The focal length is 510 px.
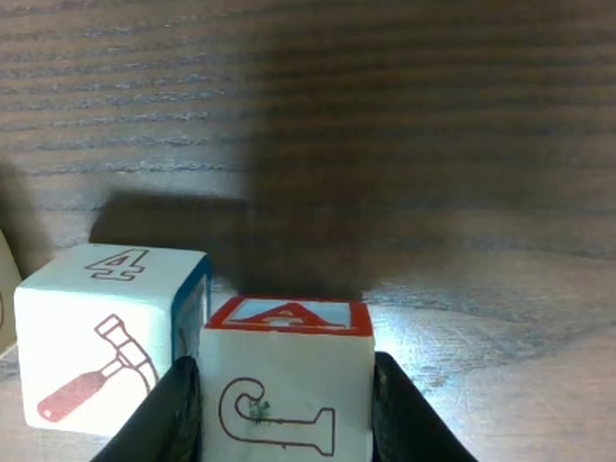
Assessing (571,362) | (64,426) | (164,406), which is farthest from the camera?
(571,362)

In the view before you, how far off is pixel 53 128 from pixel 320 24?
0.209 feet

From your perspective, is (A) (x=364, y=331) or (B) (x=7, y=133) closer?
(A) (x=364, y=331)

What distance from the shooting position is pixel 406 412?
0.07 meters

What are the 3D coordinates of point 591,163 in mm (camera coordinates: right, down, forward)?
(58, -14, 107)

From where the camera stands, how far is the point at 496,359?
0.12 metres

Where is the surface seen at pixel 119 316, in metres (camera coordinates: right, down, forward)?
(-0.035, 0.016, 0.092)

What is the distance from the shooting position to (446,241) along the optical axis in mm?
113

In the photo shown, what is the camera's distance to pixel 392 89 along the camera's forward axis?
10.5cm

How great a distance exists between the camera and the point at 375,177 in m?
0.11

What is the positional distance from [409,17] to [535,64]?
0.088 feet

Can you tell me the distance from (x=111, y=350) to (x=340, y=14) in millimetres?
80

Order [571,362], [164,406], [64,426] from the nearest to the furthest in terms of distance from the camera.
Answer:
[164,406], [64,426], [571,362]

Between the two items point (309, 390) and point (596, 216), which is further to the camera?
point (596, 216)

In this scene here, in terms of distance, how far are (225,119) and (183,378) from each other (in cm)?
5.5

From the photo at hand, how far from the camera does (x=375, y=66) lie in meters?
0.10

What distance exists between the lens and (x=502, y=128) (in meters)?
0.11

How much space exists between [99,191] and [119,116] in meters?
0.02

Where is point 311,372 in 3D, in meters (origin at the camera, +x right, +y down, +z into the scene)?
(0.000, 0.023, 0.083)

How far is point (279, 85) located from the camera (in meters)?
0.11

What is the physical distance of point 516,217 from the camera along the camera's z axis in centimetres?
11.1

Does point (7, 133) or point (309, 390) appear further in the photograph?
point (7, 133)
